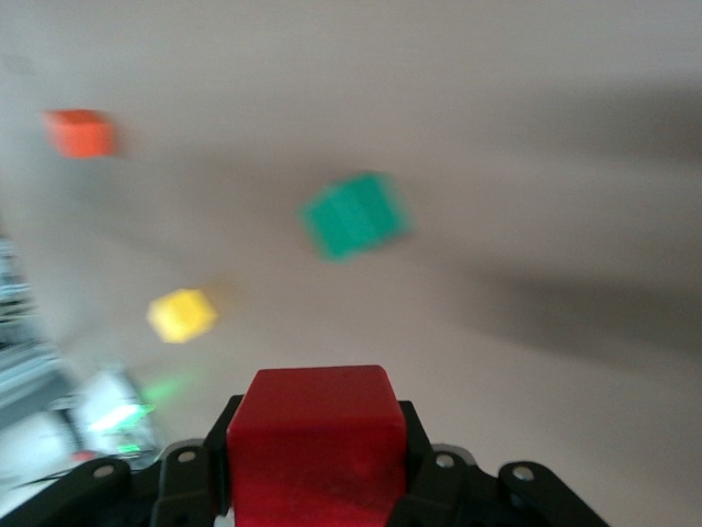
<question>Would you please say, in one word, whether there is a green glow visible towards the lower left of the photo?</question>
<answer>Yes</answer>
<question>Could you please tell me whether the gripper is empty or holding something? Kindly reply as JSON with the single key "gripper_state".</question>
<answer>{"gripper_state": "holding something"}</answer>
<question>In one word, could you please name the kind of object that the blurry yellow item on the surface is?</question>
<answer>Cube</answer>
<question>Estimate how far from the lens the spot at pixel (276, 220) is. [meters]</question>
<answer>Approx. 0.430 meters.</answer>
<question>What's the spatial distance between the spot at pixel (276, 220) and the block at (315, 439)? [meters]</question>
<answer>Approx. 0.329 meters.</answer>
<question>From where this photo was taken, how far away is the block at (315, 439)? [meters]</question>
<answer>Approx. 0.122 meters.</answer>
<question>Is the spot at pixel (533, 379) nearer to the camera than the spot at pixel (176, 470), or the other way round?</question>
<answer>The spot at pixel (176, 470).</answer>
